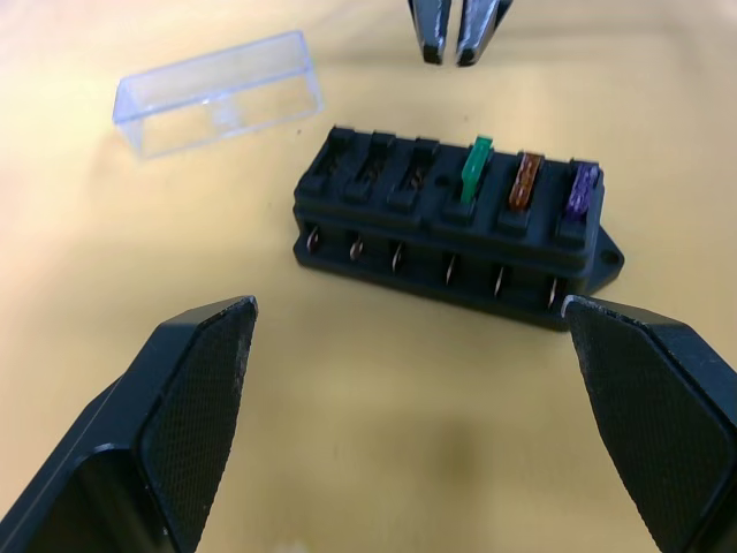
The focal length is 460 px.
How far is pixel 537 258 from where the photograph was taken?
0.416 ft

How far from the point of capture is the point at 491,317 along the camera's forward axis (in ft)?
0.470

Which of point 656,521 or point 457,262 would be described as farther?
point 457,262

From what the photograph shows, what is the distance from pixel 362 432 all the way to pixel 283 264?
2.76 inches

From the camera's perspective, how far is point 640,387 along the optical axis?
73 mm

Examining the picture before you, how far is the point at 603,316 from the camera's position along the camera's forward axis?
0.085 m

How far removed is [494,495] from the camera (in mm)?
111

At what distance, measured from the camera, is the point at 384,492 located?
11.5cm

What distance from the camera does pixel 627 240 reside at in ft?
0.497

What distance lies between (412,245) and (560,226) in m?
0.042

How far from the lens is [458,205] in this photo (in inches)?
5.12

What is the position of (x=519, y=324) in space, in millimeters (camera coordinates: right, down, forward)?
(47, 15, 141)

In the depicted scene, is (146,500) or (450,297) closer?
(146,500)

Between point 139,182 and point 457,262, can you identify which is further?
point 139,182

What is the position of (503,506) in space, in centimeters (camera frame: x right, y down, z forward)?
(3.3, 5.6, 10.9)

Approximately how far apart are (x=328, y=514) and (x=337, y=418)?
2.5 cm

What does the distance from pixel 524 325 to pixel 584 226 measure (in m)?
0.036
